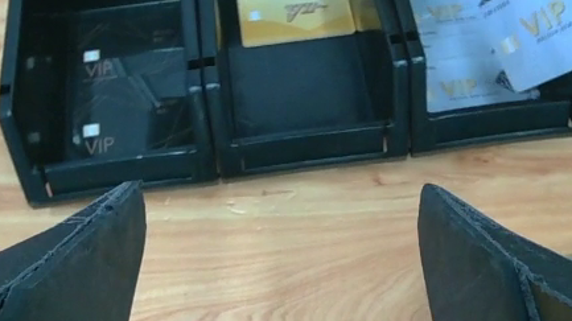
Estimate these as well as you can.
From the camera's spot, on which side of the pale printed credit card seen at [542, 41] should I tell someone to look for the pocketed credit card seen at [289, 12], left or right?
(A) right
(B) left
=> (B) left
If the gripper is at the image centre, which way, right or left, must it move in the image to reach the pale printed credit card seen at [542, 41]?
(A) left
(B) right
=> (B) right
